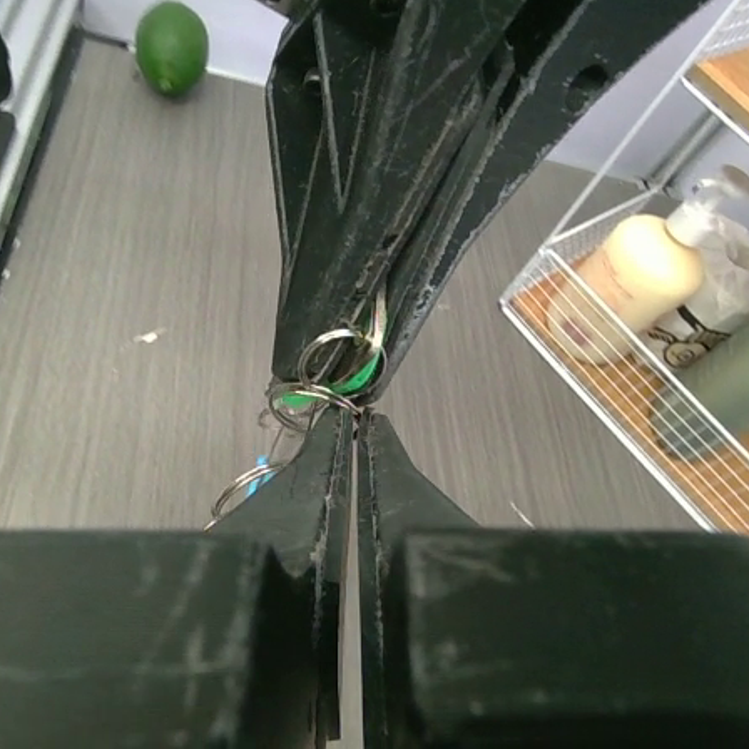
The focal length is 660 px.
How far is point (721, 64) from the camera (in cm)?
40.0
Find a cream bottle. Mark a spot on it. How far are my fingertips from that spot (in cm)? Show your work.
Where the fingertips would meet: pixel (352, 426), depth ≈ 14.9 cm
Cream bottle: pixel (647, 268), depth ≈ 48.3 cm
Forward = object depth - fingertip depth = 48.3 - 14.9 = 33.4 cm
Right of the fingertips ≈ 21.2 cm
Down from the fingertips ≈ -7.6 cm
Total distance = sqrt(forward^2 + right^2 + down^2) = sqrt(33.4^2 + 21.2^2 + (-7.6)^2) = 40.3 cm
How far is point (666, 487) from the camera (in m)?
0.532
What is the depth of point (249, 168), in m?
0.578
